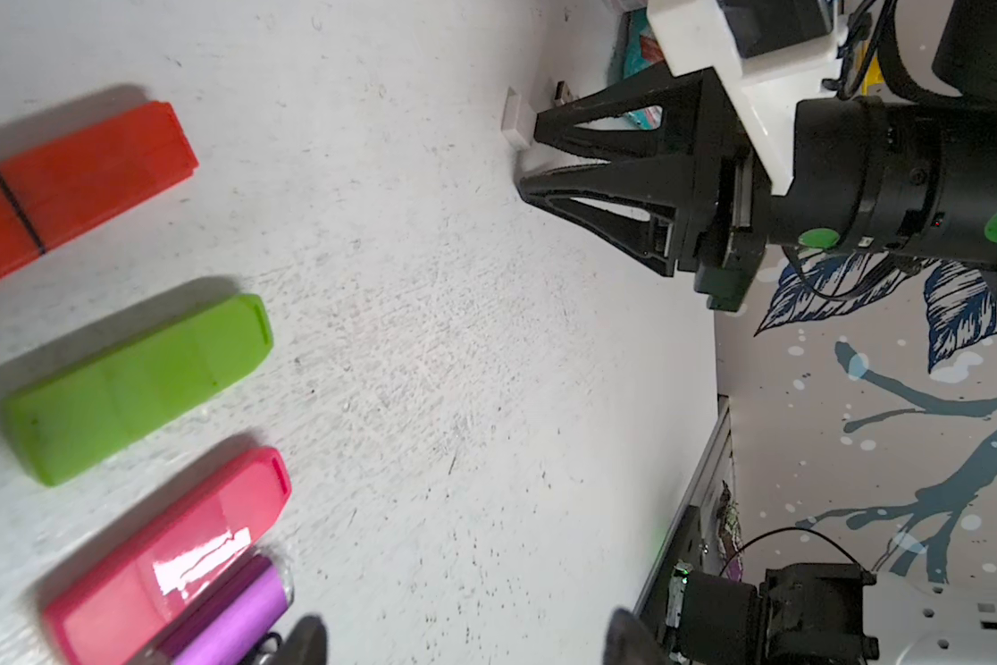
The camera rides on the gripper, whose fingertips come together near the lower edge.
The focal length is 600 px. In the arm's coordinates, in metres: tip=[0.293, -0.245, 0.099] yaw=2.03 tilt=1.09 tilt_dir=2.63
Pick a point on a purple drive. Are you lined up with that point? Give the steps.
Purple drive: pixel (227, 622)
Spot straight below the gripper: (180, 547)
Gap right in the picture ≈ 0.014 m
Gap up in the picture ≈ -0.021 m
Picture right, in the arm's axes = (cos(yaw), sin(yaw)) = (cos(2.03), sin(2.03)) = (-0.443, 0.896)
Picture up, in the arm's axes = (-sin(yaw), cos(yaw)) = (-0.896, -0.443)
Move = gap right · picture right + gap up · picture up = 0.014 · (-0.443, 0.896) + (-0.021) · (-0.896, -0.443) = (0.013, 0.022) m
Goal = tip + move = (0.293, -0.245) + (0.013, 0.022) = (0.306, -0.223) m
Length of the move = √(0.013² + 0.022²) = 0.026 m
Lined up (within 0.02 m)? 0.026 ≥ 0.02, so no
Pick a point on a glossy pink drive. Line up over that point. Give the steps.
Glossy pink drive: pixel (171, 566)
Spot straight below the gripper: (180, 547)
Gap right in the picture ≈ -0.002 m
Gap up in the picture ≈ -0.004 m
Picture right, in the arm's axes = (cos(yaw), sin(yaw)) = (cos(2.03), sin(2.03)) = (-0.443, 0.896)
Picture up, in the arm's axes = (-sin(yaw), cos(yaw)) = (-0.896, -0.443)
Move = gap right · picture right + gap up · picture up = -0.002 · (-0.443, 0.896) + (-0.004) · (-0.896, -0.443) = (0.004, 0.000) m
Goal = tip + move = (0.293, -0.245) + (0.004, 0.000) = (0.297, -0.245) m
Length of the move = √(0.004² + 0.000²) = 0.004 m
Lined up already (within 0.02 m)? 0.004 < 0.02, so yes
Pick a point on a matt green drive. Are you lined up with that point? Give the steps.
Matt green drive: pixel (138, 390)
Spot straight below the gripper: (180, 547)
Gap right in the picture ≈ -0.011 m
Gap up in the picture ≈ 0.033 m
Picture right, in the arm's axes = (cos(yaw), sin(yaw)) = (cos(2.03), sin(2.03)) = (-0.443, 0.896)
Picture up, in the arm's axes = (-sin(yaw), cos(yaw)) = (-0.896, -0.443)
Move = gap right · picture right + gap up · picture up = -0.011 · (-0.443, 0.896) + 0.033 · (-0.896, -0.443) = (-0.025, -0.024) m
Goal = tip + move = (0.293, -0.245) + (-0.025, -0.024) = (0.268, -0.269) m
Length of the move = √((-0.025)² + (-0.024)²) = 0.035 m
Lined up (within 0.02 m)? 0.035 ≥ 0.02, so no
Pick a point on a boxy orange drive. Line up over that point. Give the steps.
Boxy orange drive: pixel (38, 200)
Spot straight below the gripper: (180, 547)
Gap right in the picture ≈ -0.031 m
Gap up in the picture ≈ 0.068 m
Picture right, in the arm's axes = (cos(yaw), sin(yaw)) = (cos(2.03), sin(2.03)) = (-0.443, 0.896)
Picture up, in the arm's axes = (-sin(yaw), cos(yaw)) = (-0.896, -0.443)
Move = gap right · picture right + gap up · picture up = -0.031 · (-0.443, 0.896) + 0.068 · (-0.896, -0.443) = (-0.047, -0.058) m
Goal = tip + move = (0.293, -0.245) + (-0.047, -0.058) = (0.246, -0.303) m
Length of the move = √((-0.047)² + (-0.058)²) = 0.075 m
Lined up already (within 0.02 m)? 0.075 ≥ 0.02, so no
